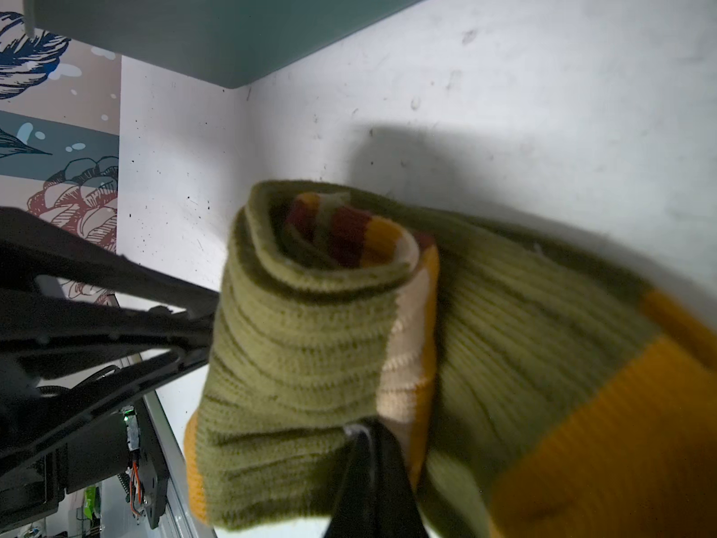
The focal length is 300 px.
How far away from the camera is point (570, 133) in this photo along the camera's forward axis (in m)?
0.061

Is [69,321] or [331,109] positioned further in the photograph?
[331,109]

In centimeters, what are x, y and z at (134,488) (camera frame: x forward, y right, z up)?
(37.4, -26.2, -24.2)

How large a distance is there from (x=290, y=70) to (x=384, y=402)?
136 mm

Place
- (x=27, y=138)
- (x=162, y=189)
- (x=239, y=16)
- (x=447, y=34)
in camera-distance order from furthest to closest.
1. (x=27, y=138)
2. (x=162, y=189)
3. (x=239, y=16)
4. (x=447, y=34)

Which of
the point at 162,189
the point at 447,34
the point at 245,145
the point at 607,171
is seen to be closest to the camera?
the point at 607,171

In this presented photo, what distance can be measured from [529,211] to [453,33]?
5.0 centimetres

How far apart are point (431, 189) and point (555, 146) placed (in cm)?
3.2

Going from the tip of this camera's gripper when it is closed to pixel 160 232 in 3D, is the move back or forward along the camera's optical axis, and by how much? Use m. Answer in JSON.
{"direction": "forward", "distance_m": 0.219}

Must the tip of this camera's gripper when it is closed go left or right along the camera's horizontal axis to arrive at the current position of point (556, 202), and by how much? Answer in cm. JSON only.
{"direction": "right", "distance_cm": 4.0}

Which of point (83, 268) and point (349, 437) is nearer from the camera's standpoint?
point (349, 437)

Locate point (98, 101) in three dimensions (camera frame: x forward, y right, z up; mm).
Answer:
(509, -419, 254)

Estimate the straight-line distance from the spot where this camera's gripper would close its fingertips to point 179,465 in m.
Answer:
0.289

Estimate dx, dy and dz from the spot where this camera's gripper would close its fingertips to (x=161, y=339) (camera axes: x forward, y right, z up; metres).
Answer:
(0.015, -0.073, 0.026)

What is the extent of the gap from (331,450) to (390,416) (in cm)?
1.7

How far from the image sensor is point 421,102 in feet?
0.286

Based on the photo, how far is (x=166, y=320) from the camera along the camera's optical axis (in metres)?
0.109

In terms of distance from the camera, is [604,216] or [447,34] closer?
[604,216]

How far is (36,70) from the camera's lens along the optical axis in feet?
1.503

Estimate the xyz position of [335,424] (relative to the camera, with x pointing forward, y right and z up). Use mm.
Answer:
(72, -5, -34)

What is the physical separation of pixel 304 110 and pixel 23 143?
0.592 m

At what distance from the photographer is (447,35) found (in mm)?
80

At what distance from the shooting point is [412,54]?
0.291ft

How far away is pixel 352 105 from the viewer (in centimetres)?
10.8

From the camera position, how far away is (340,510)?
6.2 centimetres

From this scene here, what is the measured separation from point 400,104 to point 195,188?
7.85 inches

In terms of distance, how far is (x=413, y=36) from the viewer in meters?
0.088
